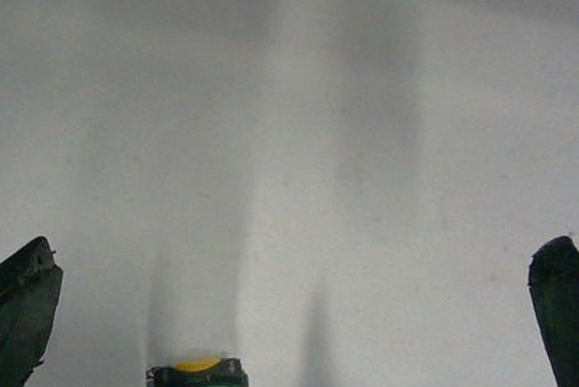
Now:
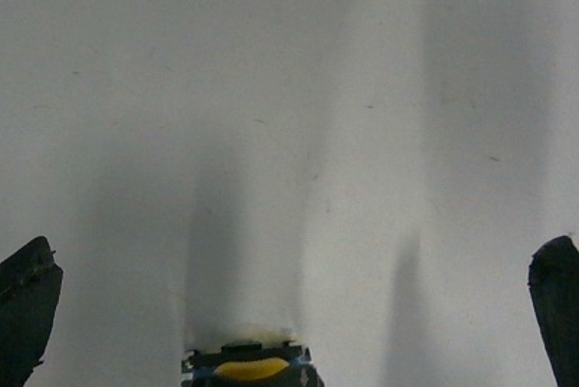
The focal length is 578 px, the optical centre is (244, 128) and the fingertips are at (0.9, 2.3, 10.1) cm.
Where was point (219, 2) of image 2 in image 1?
[173, 108]
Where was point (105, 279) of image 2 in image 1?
[87, 318]
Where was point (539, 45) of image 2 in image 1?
[407, 136]
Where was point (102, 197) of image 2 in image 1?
[85, 255]
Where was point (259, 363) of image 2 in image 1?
[202, 361]
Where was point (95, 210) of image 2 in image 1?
[80, 265]
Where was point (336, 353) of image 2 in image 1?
[263, 371]
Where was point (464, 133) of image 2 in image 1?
[354, 201]
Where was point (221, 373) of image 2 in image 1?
[175, 366]
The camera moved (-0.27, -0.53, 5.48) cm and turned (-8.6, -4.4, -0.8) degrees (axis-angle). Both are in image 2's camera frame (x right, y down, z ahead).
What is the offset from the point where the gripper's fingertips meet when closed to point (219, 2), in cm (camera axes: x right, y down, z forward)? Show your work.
Same point in image 1: (173, 108)
Lens distortion: small
Without the rotation = (173, 108) rotated by (8.6, 4.4, 0.8) degrees = (218, 20)
Shift in y = 20 − 2 = 18 px
Pixels from centre = 20 − 128 = -108 px
Depth = (focal length × move down − pixels from centre × move ahead) / shift = (578 × (-0.53) − (-108) × 5.48) / 18 = (-306.34 − (-591.84)) / 18 = 285.5 / 18 = 15.9 cm
Right of the camera = (x − centre x) × depth / focal length = (219 − 244) × 15.9 / 578 = -0.7 cm
Down from the camera = (y − centre y) × depth / focal length = (2 − 128) × 15.9 / 578 = -3.5 cm
Offset = (right, down, depth) − fingertips = (-0.7, -3.5, 15.9) − (0.9, 2.3, 10.1) = (-1.6, -5.8, 5.8) cm
Between the fingers? no
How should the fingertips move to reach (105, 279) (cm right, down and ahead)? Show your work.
Same point in image 1: (87, 318)
Lens distortion: small
Without the rotation = (87, 318) rotated by (8.6, 4.4, 0.8) degrees = (137, 222)
Shift in y = 222 − 279 = -57 px
Pixels from centre = 222 − 128 = 94 px
Depth = (focal length × move down − pixels from centre × move ahead) / shift = (578 × (-0.53) − 94 × 5.48) / (-57) = (-306.34 − 515.12) / (-57) = -821.46 / (-57) = 14.4 cm
Right of the camera = (x − centre x) × depth / focal length = (105 − 244) × 14.4 / 578 = -3.5 cm
Down from the camera = (y − centre y) × depth / focal length = (279 − 128) × 14.4 / 578 = 3.8 cm
Offset = (right, down, depth) − fingertips = (-3.5, 3.8, 14.4) − (0.9, 2.3, 10.1) = (-4.4, 1.5, 4.3) cm
Between the fingers? no
